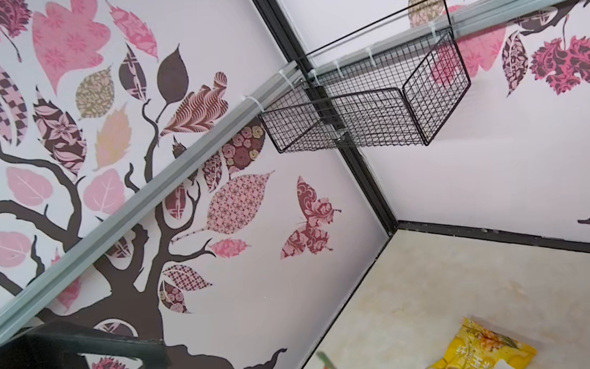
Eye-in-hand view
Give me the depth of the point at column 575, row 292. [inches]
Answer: 20.0
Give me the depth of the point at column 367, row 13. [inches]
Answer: 24.7
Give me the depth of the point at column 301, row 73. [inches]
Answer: 31.4
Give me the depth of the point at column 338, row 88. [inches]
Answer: 30.4
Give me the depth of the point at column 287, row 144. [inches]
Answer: 30.9
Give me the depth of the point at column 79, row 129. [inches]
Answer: 24.5
